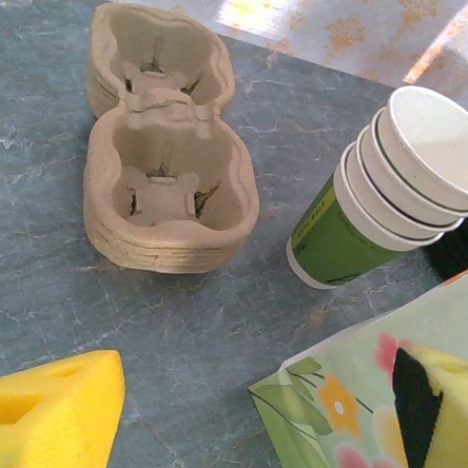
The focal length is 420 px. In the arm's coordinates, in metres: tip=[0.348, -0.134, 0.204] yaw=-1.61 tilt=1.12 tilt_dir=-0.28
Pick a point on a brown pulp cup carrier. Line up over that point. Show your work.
Brown pulp cup carrier: pixel (170, 199)
Going straight down, the gripper lands at: (117, 453)
Gap right in the image: about 0.002 m
Gap up in the image: about 0.154 m
Image right, in the arm's axes = (cos(yaw), sin(yaw)) = (cos(-1.61), sin(-1.61)) = (-0.039, -0.999)
Image up, in the arm's axes = (-sin(yaw), cos(yaw)) = (0.999, -0.039)
Move = gap right * image right + gap up * image up = 0.002 * (-0.039, -0.999) + 0.154 * (0.999, -0.039) = (0.154, -0.008) m
Target = tip + move = (0.348, -0.134) + (0.154, -0.008) = (0.502, -0.142) m
Distance to move = sqrt(0.154^2 + (-0.008)^2) = 0.154 m
Already lined up (within 0.02 m)? 0.154 >= 0.02, so no
